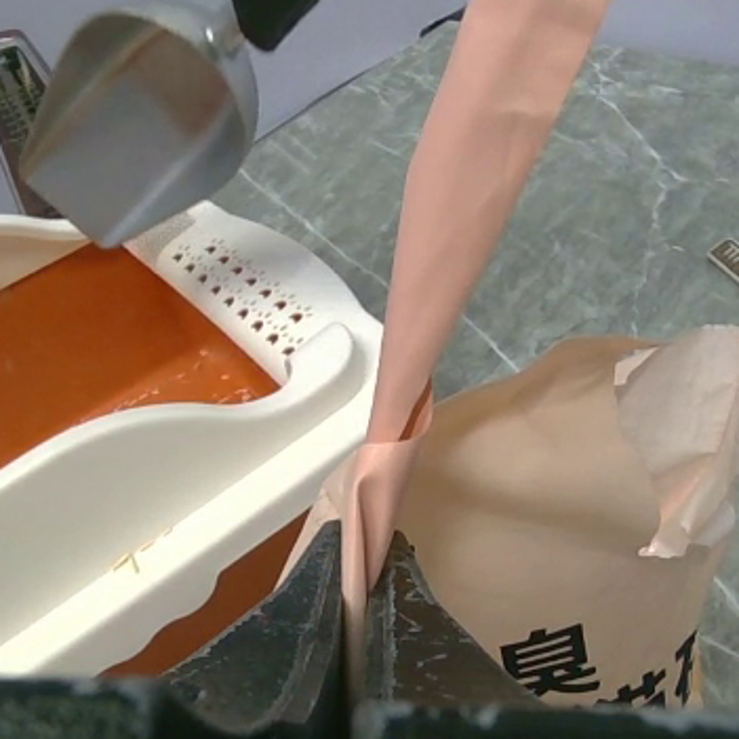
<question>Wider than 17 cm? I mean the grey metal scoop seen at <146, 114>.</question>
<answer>no</answer>
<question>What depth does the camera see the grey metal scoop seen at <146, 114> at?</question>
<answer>Around 34.6 cm.</answer>
